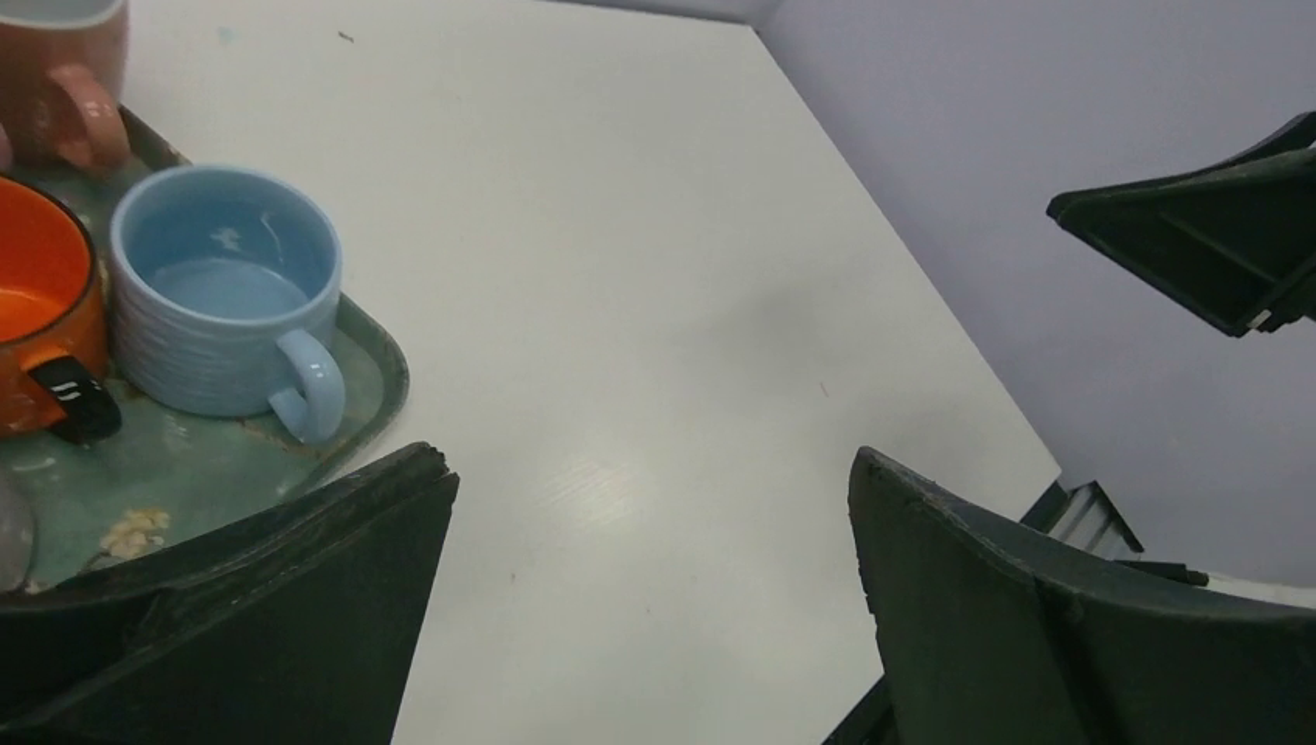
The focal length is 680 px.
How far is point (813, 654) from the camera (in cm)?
47.7
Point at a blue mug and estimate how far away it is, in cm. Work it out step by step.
Position in the image: (225, 252)
Opposite edges: (228, 166), (228, 416)
Size in pixels = 416 - 166 = 250 px
Actual size ~ 12.3 cm
Distance = focal length * actual size / size in pixels = 680 * 12.3 / 250 = 33.5 cm
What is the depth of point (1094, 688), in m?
0.061
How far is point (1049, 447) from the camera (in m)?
0.814
